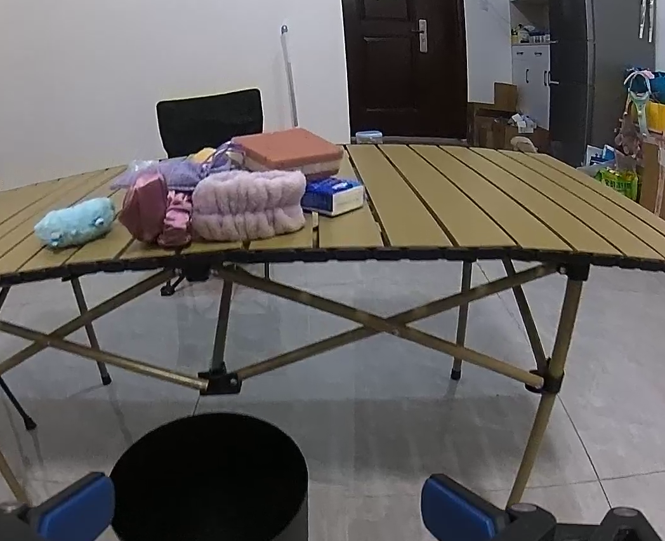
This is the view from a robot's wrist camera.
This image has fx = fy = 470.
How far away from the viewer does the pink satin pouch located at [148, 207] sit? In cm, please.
About 37.6 cm.
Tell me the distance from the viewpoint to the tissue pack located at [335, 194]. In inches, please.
Maybe 17.9 in.
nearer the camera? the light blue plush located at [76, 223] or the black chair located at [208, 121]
The light blue plush is closer to the camera.
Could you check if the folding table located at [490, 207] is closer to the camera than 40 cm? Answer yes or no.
no
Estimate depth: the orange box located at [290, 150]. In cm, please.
Depth: 47.1 cm.
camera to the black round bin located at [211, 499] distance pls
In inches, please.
It's about 22.2 in away.
